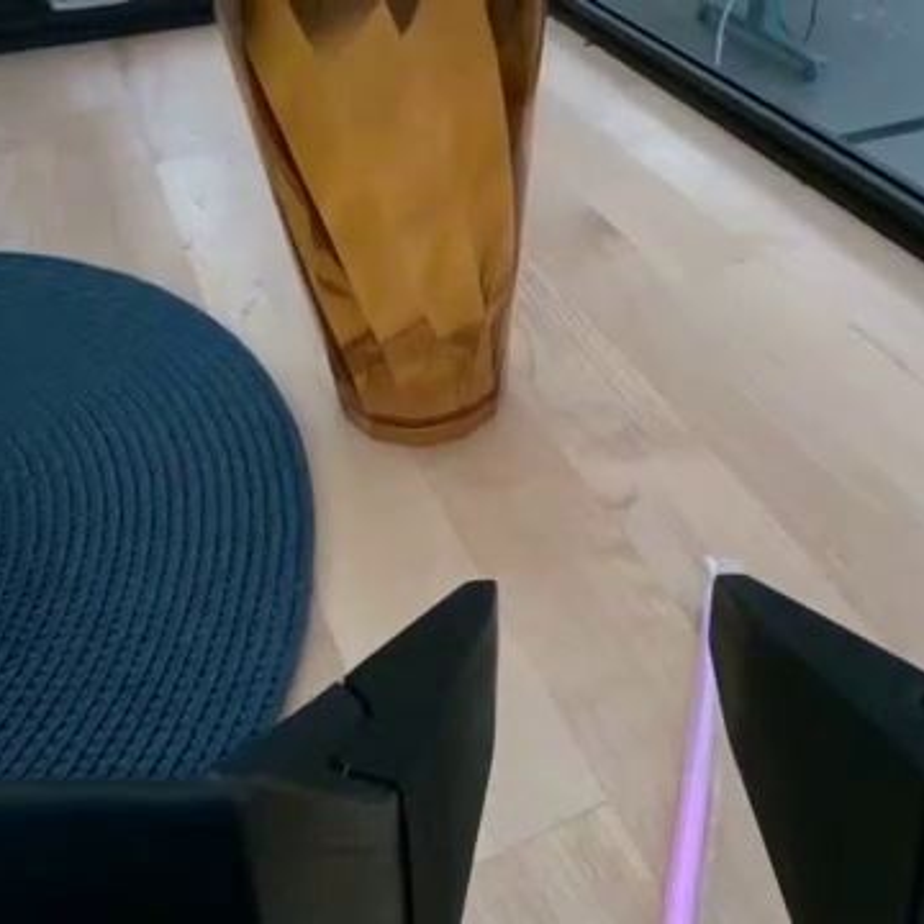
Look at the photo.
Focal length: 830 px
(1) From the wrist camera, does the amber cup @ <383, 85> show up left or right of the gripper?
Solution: Left.
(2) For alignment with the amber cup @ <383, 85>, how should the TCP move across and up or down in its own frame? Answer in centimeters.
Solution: 4.3 cm to the left; 7.2 cm up.
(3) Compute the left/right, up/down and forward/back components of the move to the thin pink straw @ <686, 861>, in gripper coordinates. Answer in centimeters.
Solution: 2.8 cm to the right; 9.5 cm down; 5.0 cm forward.
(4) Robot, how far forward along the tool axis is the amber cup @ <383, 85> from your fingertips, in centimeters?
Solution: About 11.8 cm.
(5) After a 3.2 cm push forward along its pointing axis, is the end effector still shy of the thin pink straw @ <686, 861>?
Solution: Yes.
